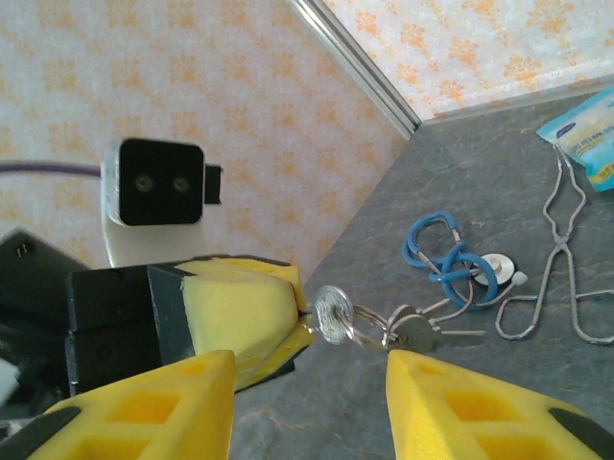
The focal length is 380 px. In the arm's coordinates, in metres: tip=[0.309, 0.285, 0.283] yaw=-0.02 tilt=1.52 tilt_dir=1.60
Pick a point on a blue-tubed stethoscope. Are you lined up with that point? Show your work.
Blue-tubed stethoscope: at (449, 257)
Spot straight below the gripper: below the image
Gap right in the image ~ 0.001 m
Gap up in the image ~ 0.284 m
Image right, in the arm's axes = (cos(yaw), sin(yaw)) = (cos(-0.02), sin(-0.02)) = (1.000, -0.020)
Image up, in the arm's axes = (-sin(yaw), cos(yaw)) = (0.020, 1.000)
Move = gap right * image right + gap up * image up = 0.001 * (1.000, -0.020) + 0.284 * (0.020, 1.000) = (0.007, 0.284) m
New position = tip + move = (0.309, 0.285) + (0.007, 0.284) = (0.316, 0.569) m
Length of the move = sqrt(0.007**2 + 0.284**2) = 0.284 m
Lined up (within 0.02 m)? 0.284 >= 0.02, so no
